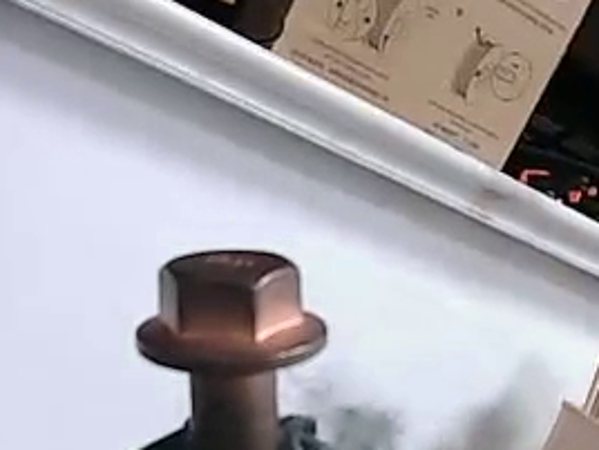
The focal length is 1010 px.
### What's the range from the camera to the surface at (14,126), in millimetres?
462

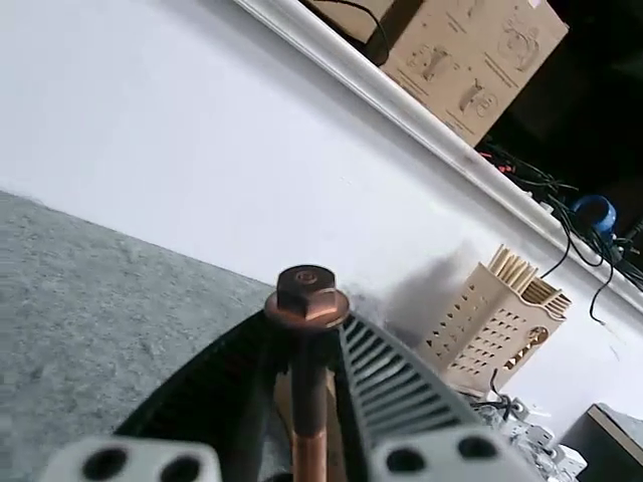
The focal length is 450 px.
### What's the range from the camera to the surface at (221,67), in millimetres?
408

